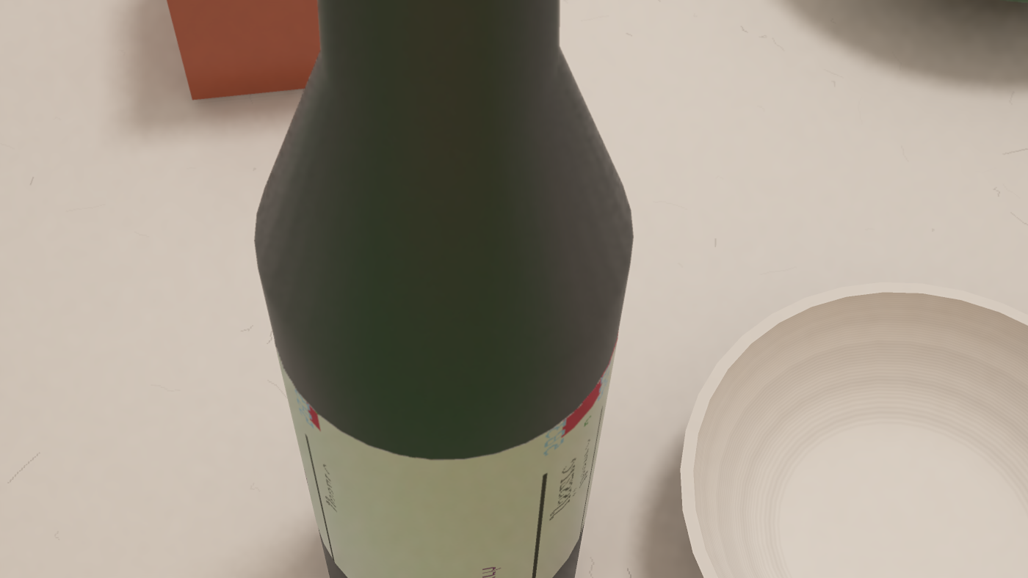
Of the two, pixel x=280, y=67 and pixel x=551, y=375, which one is farther back?
Answer: Pixel x=280, y=67
Estimate the camera's range to pixel x=885, y=402. In m, please. No need to be exact.
Answer: 0.35 meters
In this image, is pixel x=310, y=356 over 0.1 meters away from the camera?
Answer: Yes
Can you see whether pixel x=363, y=489 or pixel x=607, y=533 is farther from the camera?
Answer: Pixel x=607, y=533
Find the depth of pixel x=208, y=263. In m, please. No need to be exact.
Answer: 0.38 meters
